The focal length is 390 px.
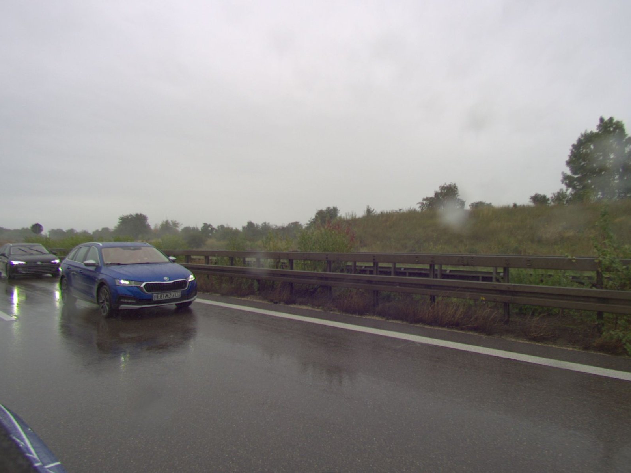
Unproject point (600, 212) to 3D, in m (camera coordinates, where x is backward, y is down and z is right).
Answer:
(-30.22, -1.87, 22.61)

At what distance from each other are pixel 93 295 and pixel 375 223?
38.8 m

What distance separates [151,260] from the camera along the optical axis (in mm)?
8201

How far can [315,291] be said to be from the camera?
9551 millimetres

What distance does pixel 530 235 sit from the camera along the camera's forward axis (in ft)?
97.3

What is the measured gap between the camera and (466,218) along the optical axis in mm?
37890

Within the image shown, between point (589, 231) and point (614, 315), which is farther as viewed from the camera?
point (589, 231)

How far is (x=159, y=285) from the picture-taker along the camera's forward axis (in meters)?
8.14

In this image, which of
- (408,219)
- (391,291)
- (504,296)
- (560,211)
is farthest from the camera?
(408,219)

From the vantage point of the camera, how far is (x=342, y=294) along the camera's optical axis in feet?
30.8

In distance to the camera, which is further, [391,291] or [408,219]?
[408,219]

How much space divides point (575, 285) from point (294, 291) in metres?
6.05

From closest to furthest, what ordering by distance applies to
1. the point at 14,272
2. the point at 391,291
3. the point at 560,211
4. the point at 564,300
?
the point at 564,300
the point at 391,291
the point at 14,272
the point at 560,211

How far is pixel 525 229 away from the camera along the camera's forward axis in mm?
31587

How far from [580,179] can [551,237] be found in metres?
20.1

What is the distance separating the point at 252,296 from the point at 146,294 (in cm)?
317

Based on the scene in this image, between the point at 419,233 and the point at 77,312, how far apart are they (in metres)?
32.8

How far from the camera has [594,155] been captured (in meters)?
41.3

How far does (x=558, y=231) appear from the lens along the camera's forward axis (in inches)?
1135

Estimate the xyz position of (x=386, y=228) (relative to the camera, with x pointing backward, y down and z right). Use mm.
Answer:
(-42676, -862, 7815)

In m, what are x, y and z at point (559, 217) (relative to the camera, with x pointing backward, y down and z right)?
(-31.85, -1.52, 20.33)

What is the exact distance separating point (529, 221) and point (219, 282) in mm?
29880
